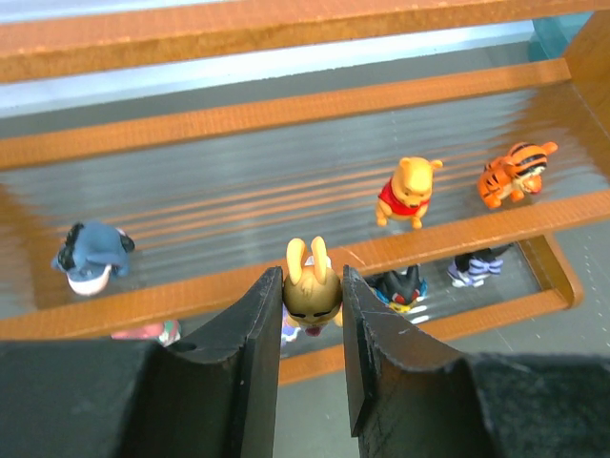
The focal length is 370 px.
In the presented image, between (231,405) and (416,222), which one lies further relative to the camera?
(416,222)

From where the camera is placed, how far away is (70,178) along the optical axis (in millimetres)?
254

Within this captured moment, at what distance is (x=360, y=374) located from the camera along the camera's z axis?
0.080 meters

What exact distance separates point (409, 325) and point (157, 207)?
8.04 inches

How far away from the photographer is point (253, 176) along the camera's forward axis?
0.852 ft

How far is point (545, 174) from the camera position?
0.273 m

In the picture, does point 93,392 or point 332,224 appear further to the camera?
point 332,224

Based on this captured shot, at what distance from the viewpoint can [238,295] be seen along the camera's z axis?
21.2cm

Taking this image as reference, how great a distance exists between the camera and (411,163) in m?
0.209

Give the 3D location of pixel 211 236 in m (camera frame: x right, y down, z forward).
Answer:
(-0.063, 0.004, 0.237)

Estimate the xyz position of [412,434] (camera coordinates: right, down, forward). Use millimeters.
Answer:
(14, 28, 51)

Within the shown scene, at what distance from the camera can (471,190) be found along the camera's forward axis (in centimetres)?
26.1

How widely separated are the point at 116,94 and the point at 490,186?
460mm

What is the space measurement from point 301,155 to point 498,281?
264 millimetres

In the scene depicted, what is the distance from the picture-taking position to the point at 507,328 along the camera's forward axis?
0.373m

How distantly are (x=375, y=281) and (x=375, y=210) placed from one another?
104 millimetres

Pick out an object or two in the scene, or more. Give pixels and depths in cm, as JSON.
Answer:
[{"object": "orange tiger", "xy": [513, 174], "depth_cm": 22.4}, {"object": "blue figurine", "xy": [92, 256], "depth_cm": 18.7}, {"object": "tan long-eared figurine", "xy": [312, 286], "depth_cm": 13.3}, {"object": "yellow bear", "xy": [408, 191], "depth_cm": 21.0}]

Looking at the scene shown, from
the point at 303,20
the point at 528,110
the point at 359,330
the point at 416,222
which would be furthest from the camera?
the point at 528,110
